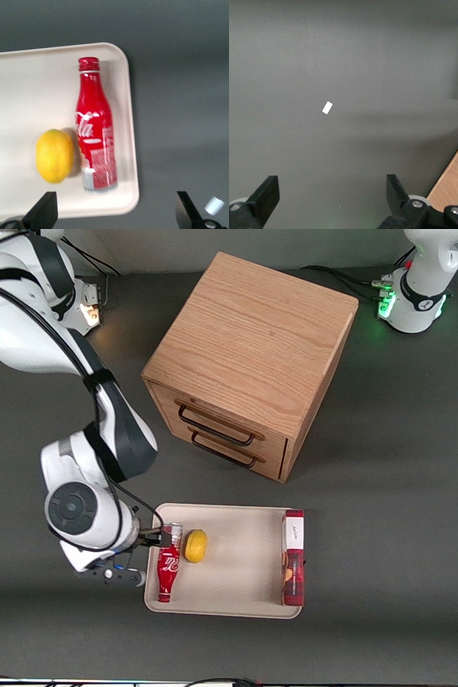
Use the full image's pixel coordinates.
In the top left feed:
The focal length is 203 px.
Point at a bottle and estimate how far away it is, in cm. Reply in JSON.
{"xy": [95, 141], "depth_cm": 27.3}
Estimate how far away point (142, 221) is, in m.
0.345
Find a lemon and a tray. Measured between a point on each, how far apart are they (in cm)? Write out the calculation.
Lemon: pixel (54, 156), depth ≈ 27.3 cm
Tray: pixel (9, 94), depth ≈ 31.1 cm
Gap across the image ≈ 12.3 cm
Depth gap = 31.1 − 27.3 = 3.8 cm
Distance = √(gap across the image² + depth gap²) = √(12.3² + 3.8²) = 12.9 cm
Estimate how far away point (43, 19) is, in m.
0.294
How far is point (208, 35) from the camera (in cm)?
29.6
